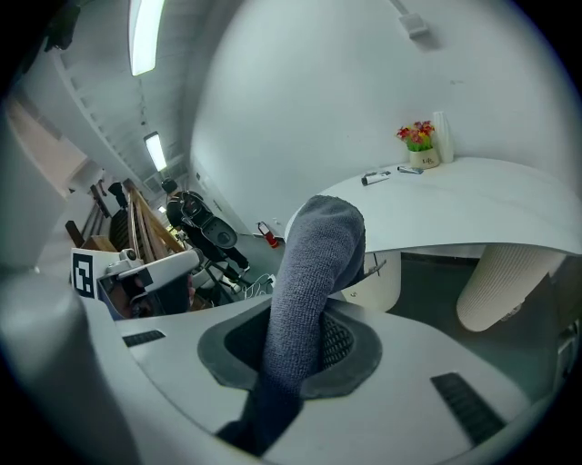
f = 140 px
Along the viewing direction, how far away is the cloth near <309, 272>? No need to be exact.
Approx. 80 millimeters

Along the viewing direction, how far away is the spot at pixel <269, 170>? No need to be exact.
Approx. 1200 millimeters

Along the viewing direction, how far away is the spot at pixel <250, 252>? No need to be exact.
Approx. 2441 millimeters

